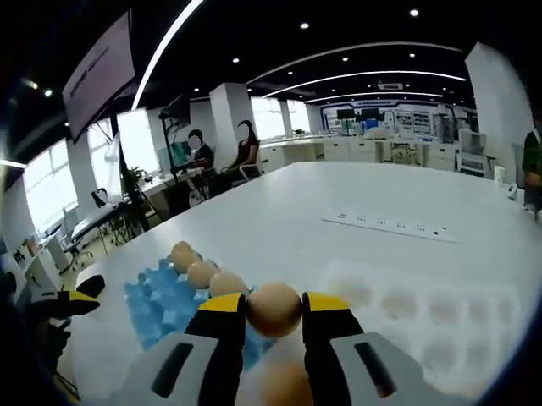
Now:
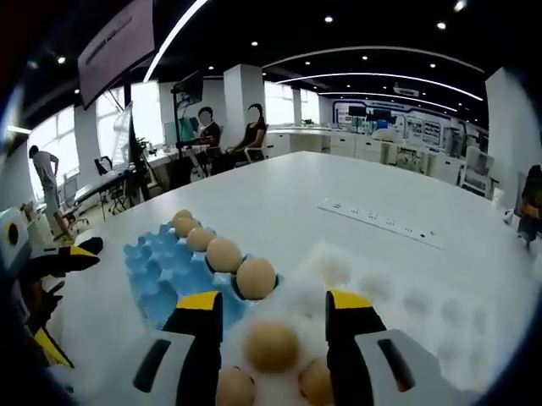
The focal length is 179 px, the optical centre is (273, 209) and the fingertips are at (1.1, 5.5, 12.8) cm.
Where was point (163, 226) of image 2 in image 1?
[163, 260]
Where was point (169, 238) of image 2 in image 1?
[169, 274]
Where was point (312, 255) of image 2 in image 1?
[324, 277]
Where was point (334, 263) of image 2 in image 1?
[350, 282]
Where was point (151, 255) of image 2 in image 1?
[152, 295]
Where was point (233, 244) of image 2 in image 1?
[237, 278]
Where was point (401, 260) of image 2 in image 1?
[418, 263]
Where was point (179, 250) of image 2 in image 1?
[180, 288]
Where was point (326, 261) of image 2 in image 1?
[341, 281]
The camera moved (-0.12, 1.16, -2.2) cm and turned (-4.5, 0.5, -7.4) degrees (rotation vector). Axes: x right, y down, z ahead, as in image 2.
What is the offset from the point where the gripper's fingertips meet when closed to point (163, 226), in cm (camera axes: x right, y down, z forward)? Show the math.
Match in image 1: (163, 260)
Lens distortion: too large to triangulate
Estimated depth ≈ 28.5 cm
Right of the camera ≈ -20.2 cm
Down from the camera ≈ 3.0 cm
From the fingertips = (right, down, depth) − fingertips = (-20.2, 3.0, 28.5) − (1.1, 5.5, 12.8) = (-21.3, -2.5, 15.7) cm
Between the fingers? no
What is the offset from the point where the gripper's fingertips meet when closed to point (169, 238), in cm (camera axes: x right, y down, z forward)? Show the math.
Match in image 1: (169, 274)
Lens distortion: too large to triangulate
Estimated depth ≈ 24.8 cm
Right of the camera ≈ -16.5 cm
Down from the camera ≈ 4.5 cm
From the fingertips = (right, down, depth) − fingertips = (-16.5, 4.5, 24.8) − (1.1, 5.5, 12.8) = (-17.6, -1.0, 12.0) cm
Between the fingers? no
